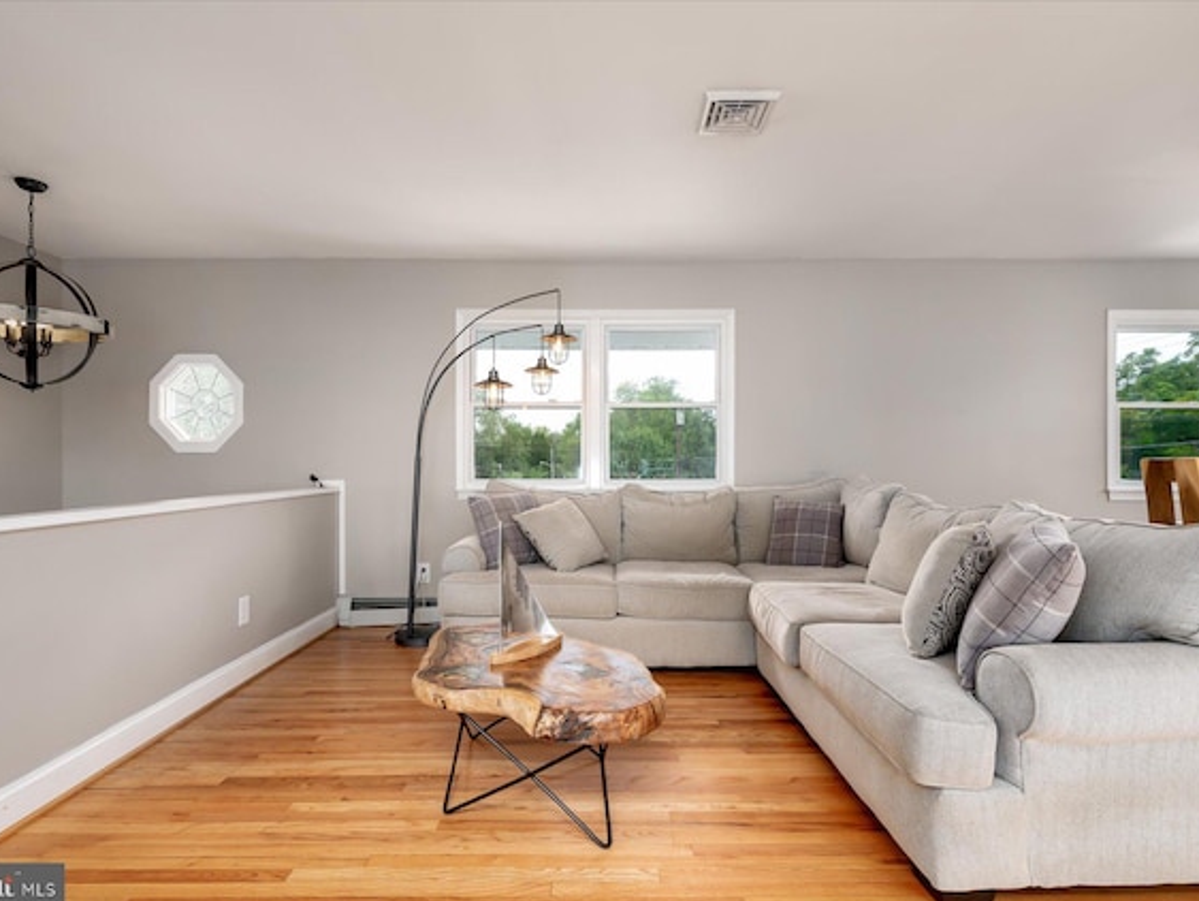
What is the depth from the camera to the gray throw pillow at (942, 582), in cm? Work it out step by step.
Opposite edges: (980, 522), (916, 658)
Actual size across the line of sight ≈ 43.8 cm
Size in pixels = sqrt((980 - 916)^2 + (658 - 522)^2) = 150 px
Focal length ≈ 670 px
Distance = focal length * actual size / size in pixels = 670 * 43.8 / 150 = 195.6 cm
